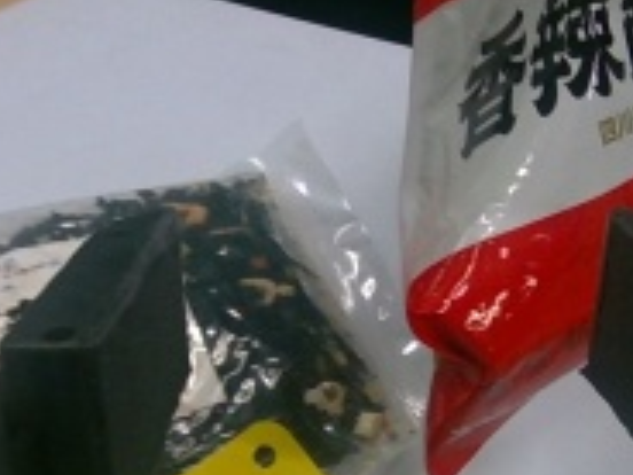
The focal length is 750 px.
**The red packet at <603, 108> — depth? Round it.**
17 cm.

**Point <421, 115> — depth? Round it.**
16 cm.

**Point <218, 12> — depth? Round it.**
53 cm.

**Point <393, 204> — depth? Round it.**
36 cm.

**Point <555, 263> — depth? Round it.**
17 cm.

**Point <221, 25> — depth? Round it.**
52 cm.

